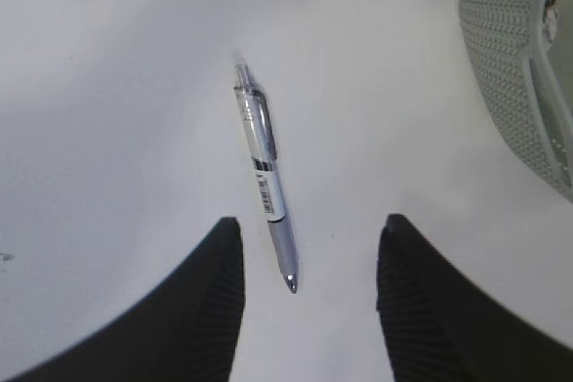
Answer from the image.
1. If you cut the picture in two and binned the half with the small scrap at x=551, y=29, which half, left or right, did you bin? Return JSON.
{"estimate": "right"}
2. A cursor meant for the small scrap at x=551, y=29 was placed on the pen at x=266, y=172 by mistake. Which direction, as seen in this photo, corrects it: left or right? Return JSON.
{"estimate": "right"}
